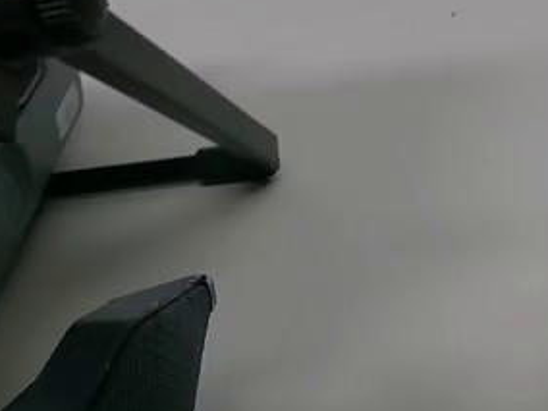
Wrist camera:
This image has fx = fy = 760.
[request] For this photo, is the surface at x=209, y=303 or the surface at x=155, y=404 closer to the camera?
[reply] the surface at x=155, y=404
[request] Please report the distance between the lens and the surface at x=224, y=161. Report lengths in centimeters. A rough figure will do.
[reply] 23 cm
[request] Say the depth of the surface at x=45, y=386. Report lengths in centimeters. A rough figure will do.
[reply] 7 cm
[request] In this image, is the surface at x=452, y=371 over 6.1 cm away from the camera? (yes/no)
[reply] yes
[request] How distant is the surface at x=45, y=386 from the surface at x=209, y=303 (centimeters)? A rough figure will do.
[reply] 4 cm
